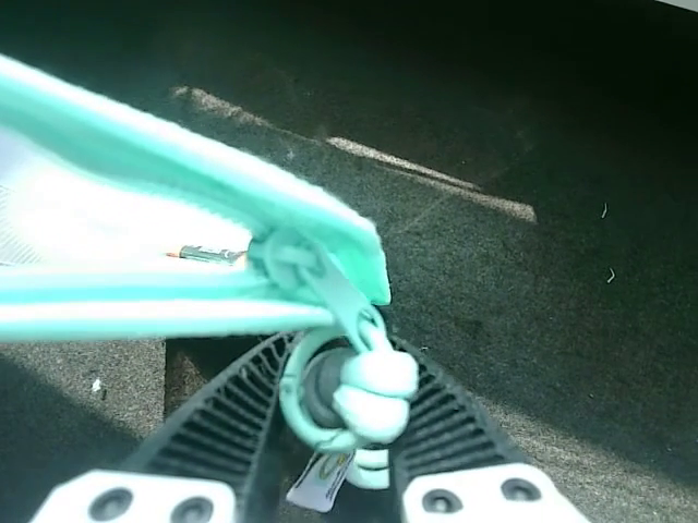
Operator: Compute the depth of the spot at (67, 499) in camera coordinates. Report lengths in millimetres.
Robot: 70 mm
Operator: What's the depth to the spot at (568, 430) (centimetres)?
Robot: 24.2 cm
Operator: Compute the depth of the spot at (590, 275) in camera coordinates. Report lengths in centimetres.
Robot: 26.9 cm
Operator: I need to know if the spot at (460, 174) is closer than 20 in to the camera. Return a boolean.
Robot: true
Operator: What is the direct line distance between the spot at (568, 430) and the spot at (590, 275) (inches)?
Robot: 3.3 in
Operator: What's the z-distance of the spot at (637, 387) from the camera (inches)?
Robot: 9.7 in
